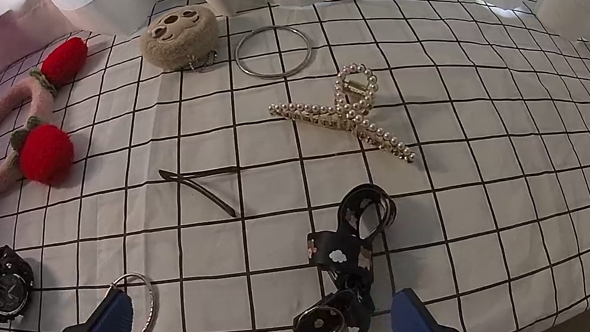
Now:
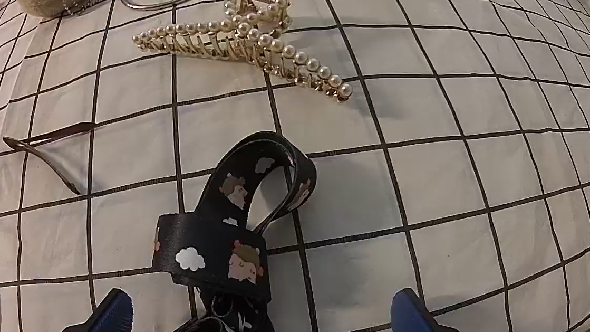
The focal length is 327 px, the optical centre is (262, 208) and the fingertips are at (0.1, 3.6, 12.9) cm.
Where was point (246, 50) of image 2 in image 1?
[349, 125]
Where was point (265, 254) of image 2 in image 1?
[372, 255]
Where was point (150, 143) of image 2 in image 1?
[286, 184]
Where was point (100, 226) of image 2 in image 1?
[253, 239]
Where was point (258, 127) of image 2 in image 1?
[361, 179]
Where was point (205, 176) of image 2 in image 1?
[329, 208]
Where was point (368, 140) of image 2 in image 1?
[424, 187]
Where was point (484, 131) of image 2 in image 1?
[497, 177]
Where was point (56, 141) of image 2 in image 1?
[207, 177]
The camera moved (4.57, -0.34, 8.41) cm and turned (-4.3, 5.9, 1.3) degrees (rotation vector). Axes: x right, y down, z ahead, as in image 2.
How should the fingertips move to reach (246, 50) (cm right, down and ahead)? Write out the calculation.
Match in image 1: (349, 125)
Lens distortion: too large to triangulate
Depth ≈ 14.5 cm
Right of the camera ≈ -0.8 cm
Down from the camera ≈ -7.6 cm
From the fingertips = (right, down, depth) - fingertips = (-0.8, -7.6, 14.5) - (0.1, 3.6, 12.9) = (-0.9, -11.2, 1.6) cm
Is that point where the fingertips would close? no
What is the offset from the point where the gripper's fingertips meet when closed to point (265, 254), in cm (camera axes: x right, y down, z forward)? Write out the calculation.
Match in image 1: (372, 255)
Lens distortion: too large to triangulate
Depth ≈ 11.4 cm
Right of the camera = (x - centre x) × depth / focal length = (265 - 262) × 11.4 / 327 = 0.1 cm
Down from the camera = (y - centre y) × depth / focal length = (254 - 208) × 11.4 / 327 = 1.6 cm
From the fingertips = (right, down, depth) - fingertips = (0.1, 1.6, 11.4) - (0.1, 3.6, 12.9) = (0.0, -2.0, -1.5) cm
Is that point where the fingertips would close? no
